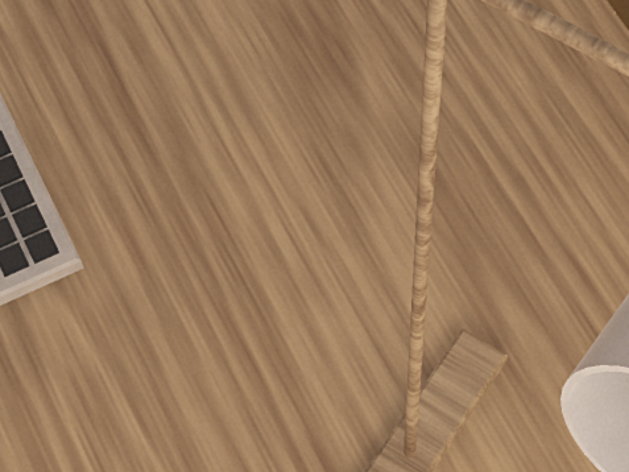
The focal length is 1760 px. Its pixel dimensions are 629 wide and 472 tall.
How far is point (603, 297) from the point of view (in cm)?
102.1

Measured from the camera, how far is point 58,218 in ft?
3.408

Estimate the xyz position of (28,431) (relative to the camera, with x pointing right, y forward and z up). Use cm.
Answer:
(-16.2, 99.3, -11.1)

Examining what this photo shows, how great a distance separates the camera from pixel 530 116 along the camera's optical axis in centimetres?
107.6

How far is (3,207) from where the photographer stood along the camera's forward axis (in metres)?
1.042

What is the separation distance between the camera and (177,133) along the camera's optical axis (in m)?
1.078

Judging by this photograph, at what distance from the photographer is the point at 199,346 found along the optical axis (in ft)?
3.326

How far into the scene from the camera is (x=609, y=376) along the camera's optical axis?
2.217 ft

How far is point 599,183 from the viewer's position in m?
1.054

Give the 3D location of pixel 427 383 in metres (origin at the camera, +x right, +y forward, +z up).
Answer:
(0.064, 0.987, -0.082)

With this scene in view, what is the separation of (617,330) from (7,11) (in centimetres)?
60.3

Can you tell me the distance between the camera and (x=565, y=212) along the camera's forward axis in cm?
104.6

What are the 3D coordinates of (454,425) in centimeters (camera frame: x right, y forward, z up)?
(7.7, 97.5, -10.5)
